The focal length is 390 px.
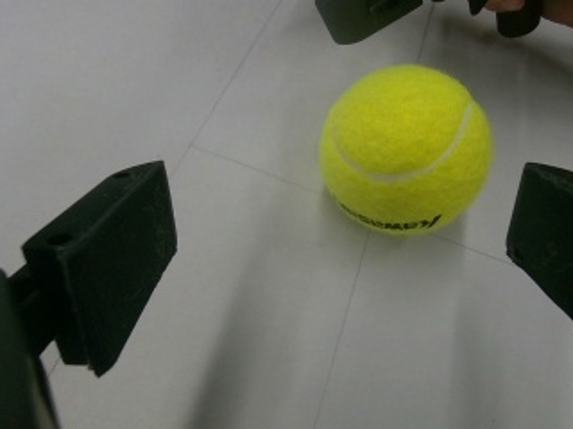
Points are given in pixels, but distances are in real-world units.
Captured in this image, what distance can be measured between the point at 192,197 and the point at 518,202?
0.130 metres

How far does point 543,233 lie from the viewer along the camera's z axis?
0.269ft

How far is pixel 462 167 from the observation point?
12.8cm

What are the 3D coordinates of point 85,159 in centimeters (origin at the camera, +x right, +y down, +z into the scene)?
(-8.9, -2.4, 18.0)

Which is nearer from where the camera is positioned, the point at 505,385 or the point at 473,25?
the point at 505,385

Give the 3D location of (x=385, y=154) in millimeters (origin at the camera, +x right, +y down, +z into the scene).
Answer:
(34, -20, 129)

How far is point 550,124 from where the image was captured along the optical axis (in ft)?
0.730

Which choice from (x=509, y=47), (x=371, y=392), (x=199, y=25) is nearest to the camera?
(x=371, y=392)

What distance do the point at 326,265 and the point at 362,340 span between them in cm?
3.4

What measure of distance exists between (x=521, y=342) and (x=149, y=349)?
15.1cm

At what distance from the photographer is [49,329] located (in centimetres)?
6.5

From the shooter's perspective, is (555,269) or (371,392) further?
(371,392)

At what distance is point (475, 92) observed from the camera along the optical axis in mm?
228

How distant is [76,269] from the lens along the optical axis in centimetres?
6.3

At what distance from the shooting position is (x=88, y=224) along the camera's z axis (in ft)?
0.228

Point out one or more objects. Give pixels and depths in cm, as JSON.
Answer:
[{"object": "ball", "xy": [405, 149], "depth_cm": 12.6}]

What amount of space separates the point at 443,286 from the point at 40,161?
185 mm

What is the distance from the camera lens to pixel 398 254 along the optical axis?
172 millimetres
